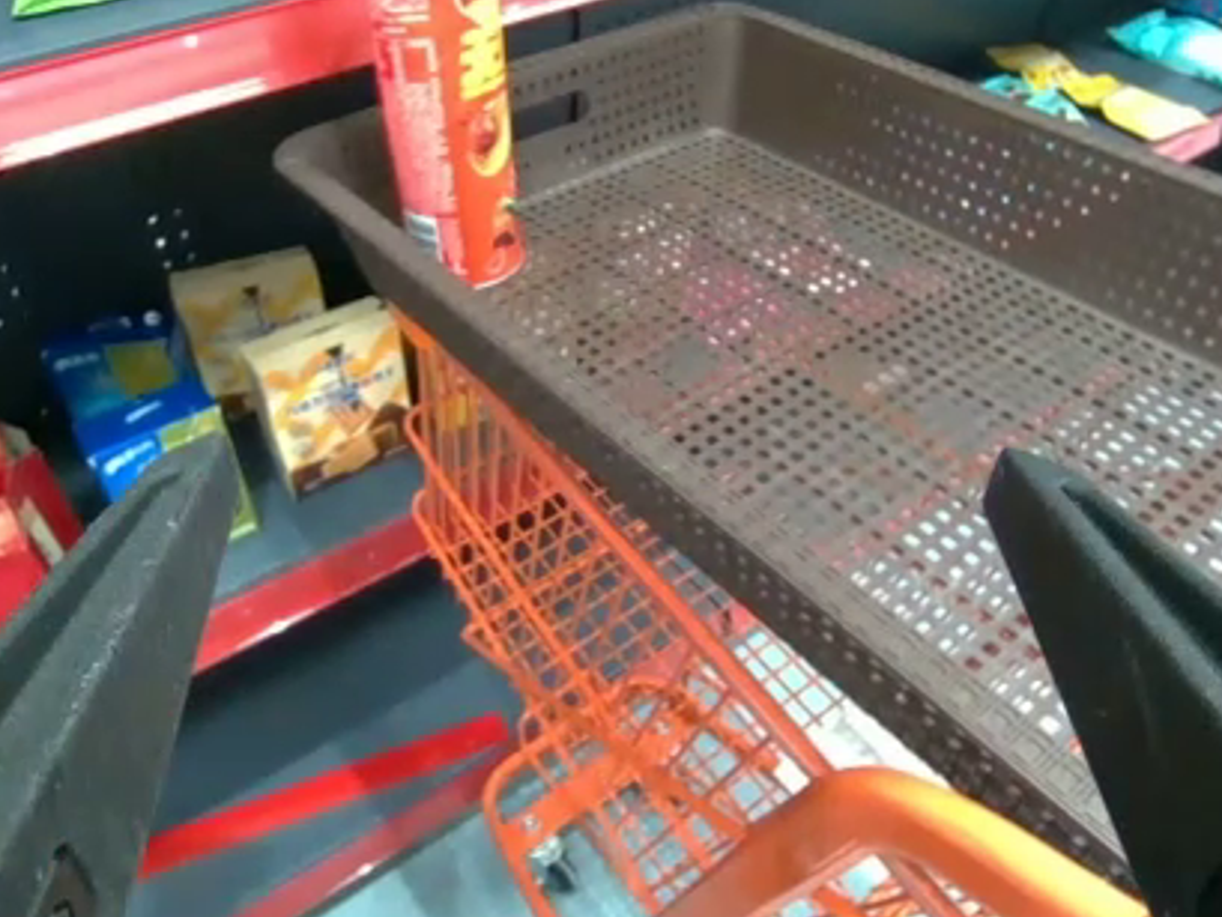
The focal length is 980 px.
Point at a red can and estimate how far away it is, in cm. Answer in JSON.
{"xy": [419, 43], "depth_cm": 45.7}
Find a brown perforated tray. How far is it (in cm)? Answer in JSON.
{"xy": [864, 282], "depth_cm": 54.7}
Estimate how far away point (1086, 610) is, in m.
0.10
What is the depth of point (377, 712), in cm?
108.5
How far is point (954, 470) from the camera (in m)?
0.44
